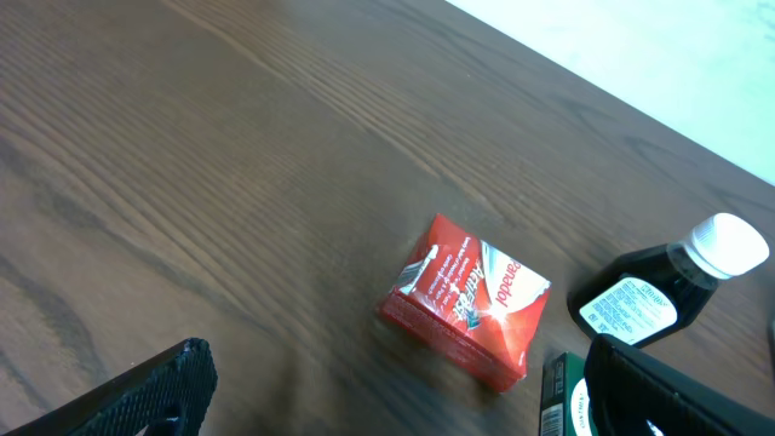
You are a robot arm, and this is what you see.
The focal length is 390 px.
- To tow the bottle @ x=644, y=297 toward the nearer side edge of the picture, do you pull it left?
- No
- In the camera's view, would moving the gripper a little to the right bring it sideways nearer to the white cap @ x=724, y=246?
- Yes
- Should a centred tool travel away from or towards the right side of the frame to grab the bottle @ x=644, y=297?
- Towards
